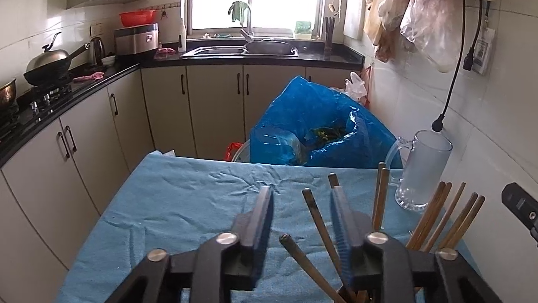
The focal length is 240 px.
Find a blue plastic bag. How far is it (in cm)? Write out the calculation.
Position in the image: (284, 137)
Edge pixels: (261, 118), (384, 125)
Apparent span = √((384 - 261)² + (125 - 118)²) = 123 px
Actual span ≈ 40.1 cm
Depth = focal length · actual span / apparent span = 240 · 40.1 / 123 = 78.2 cm
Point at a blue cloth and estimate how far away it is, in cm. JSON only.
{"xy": [173, 203], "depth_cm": 39.0}
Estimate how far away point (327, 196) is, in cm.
46.3
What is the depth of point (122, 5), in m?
1.358
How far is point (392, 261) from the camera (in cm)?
6.4
